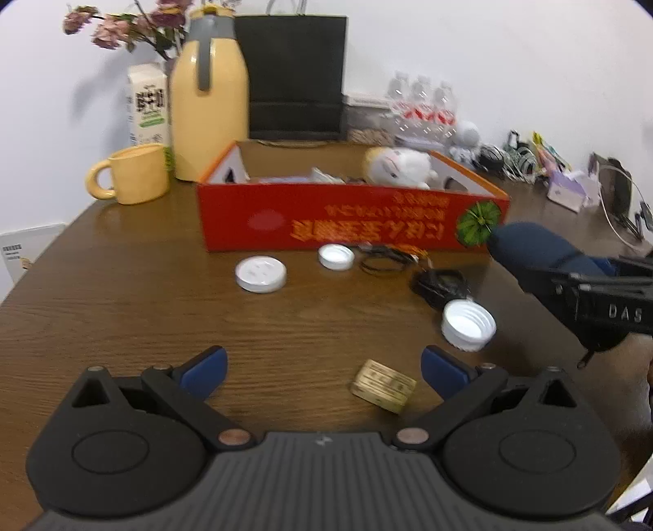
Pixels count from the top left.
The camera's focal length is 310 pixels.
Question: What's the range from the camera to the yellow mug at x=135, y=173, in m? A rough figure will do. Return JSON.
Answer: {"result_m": 0.37}

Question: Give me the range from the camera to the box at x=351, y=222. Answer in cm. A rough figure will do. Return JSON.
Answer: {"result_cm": 28}

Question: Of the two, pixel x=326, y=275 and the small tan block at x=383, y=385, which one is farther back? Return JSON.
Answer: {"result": "pixel x=326, y=275"}

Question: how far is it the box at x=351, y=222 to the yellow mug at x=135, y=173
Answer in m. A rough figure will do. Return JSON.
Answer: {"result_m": 0.33}

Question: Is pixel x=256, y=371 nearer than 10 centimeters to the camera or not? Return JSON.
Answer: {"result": false}

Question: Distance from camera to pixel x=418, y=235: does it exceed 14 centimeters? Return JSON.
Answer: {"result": true}

